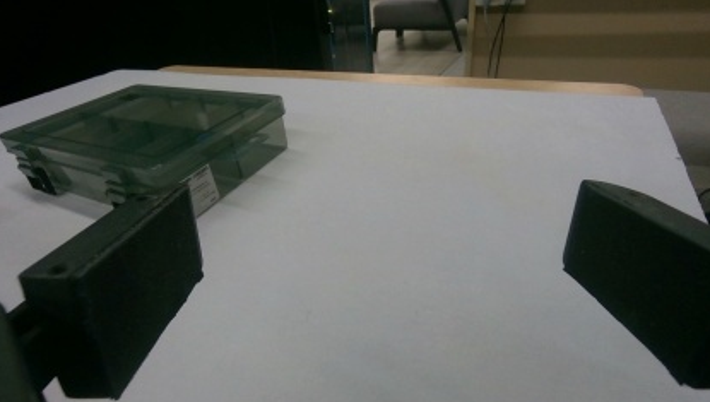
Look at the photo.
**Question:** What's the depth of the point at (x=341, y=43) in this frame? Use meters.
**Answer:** ~1.804 m.

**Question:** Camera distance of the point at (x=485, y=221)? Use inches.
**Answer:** ~8.9 in.

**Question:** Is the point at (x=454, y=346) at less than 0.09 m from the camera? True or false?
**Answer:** False.

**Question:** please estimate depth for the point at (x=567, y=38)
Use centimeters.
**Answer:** ~130.8 cm.

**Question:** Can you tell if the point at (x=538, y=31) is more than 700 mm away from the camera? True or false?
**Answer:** True.

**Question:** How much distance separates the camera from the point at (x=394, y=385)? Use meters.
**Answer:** ~0.146 m.

